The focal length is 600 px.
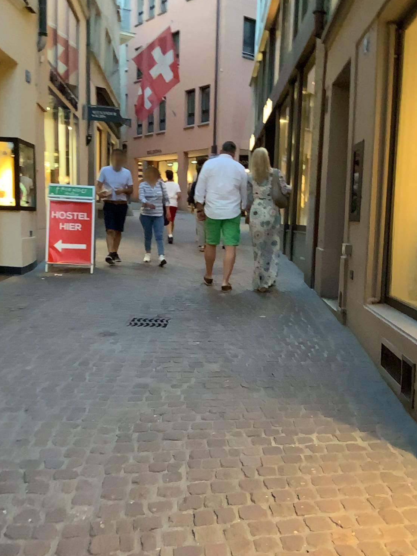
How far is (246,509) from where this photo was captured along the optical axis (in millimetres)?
2350

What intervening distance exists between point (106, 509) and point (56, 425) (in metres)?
0.88

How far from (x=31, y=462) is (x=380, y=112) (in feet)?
11.3

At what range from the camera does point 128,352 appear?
4.46 metres

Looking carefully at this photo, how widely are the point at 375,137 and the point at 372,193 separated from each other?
0.42 m

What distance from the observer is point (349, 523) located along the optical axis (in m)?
2.24

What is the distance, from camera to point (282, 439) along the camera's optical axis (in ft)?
9.80

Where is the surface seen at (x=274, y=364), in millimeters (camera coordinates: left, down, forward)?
(-468, 612, 4224)

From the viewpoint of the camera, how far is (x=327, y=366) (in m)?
4.16

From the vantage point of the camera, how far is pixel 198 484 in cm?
255

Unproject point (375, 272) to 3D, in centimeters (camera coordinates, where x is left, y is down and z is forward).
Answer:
(-129, -5, 460)

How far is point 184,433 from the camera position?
306 cm

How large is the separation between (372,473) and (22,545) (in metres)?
1.48

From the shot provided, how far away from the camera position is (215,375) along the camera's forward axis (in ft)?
13.1

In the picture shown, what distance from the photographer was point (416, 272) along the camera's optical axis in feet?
14.5

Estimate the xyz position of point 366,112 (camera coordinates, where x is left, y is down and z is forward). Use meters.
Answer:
(-1.24, -1.30, 4.70)
